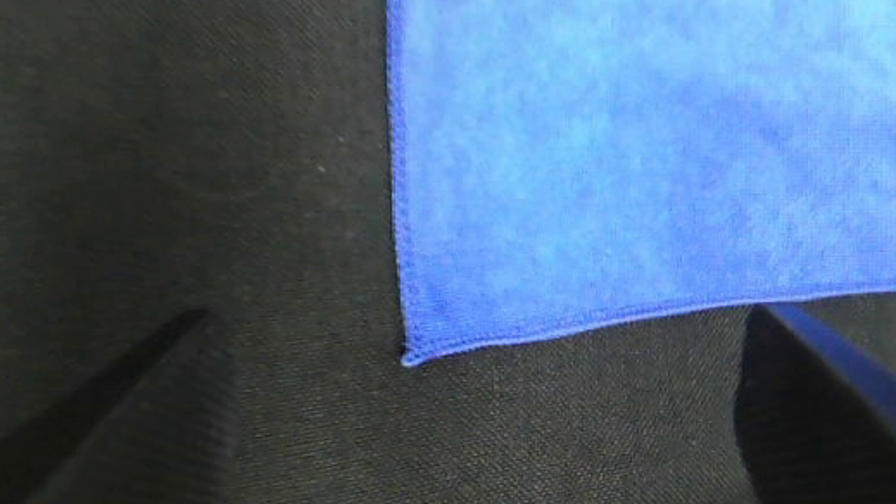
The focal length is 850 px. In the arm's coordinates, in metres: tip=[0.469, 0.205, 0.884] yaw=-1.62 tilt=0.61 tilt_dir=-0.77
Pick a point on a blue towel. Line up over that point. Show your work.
Blue towel: at (719, 54)
Spot straight below the gripper: (268, 286)
Gap right in the picture ≈ 0.173 m
Gap up in the picture ≈ 0.087 m
Picture right, in the arm's axes = (cos(yaw), sin(yaw)) = (cos(-1.62), sin(-1.62)) = (-0.049, -0.999)
Picture up, in the arm's axes = (-sin(yaw), cos(yaw)) = (0.999, -0.049)
Move = gap right * picture right + gap up * picture up = 0.173 * (-0.049, -0.999) + 0.087 * (0.999, -0.049) = (0.078, -0.177) m
Target = tip + move = (0.469, 0.205) + (0.078, -0.177) = (0.547, 0.028) m
Length of the move = sqrt(0.078^2 + (-0.177)^2) = 0.193 m
Lined up before moving (within 0.02 m)? 0.193 >= 0.02, so no
